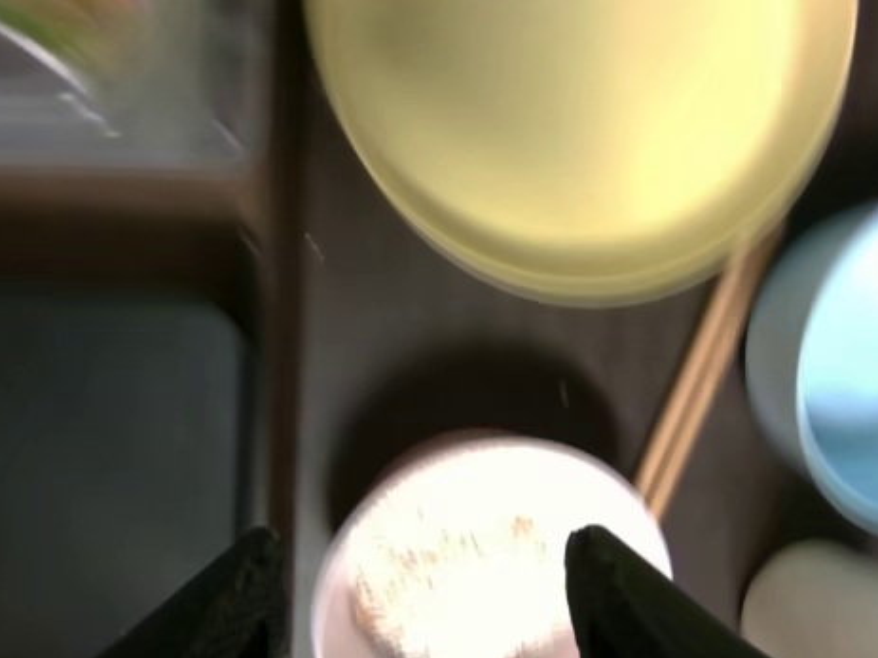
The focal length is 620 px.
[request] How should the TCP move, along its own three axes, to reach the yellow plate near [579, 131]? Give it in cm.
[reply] You'd move 5.7 cm right, 4.2 cm up and 16.3 cm forward.
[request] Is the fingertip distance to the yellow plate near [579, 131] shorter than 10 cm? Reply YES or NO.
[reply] NO
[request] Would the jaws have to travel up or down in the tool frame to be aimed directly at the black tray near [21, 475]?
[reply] In the end effector's frame, the vertical direction toward the black tray near [21, 475] is down.
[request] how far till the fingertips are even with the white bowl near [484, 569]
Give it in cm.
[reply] 10.8 cm more.
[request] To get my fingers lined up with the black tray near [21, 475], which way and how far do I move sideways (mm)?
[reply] About 140 mm left, I think.
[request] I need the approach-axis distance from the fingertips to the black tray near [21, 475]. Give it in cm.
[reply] 10.1 cm ahead.
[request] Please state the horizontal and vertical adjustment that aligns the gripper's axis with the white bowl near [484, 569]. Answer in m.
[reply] In the gripper frame, pointing the fingers straight at the white bowl near [484, 569] calls for a shift of 0.025 m right and 0.116 m down.
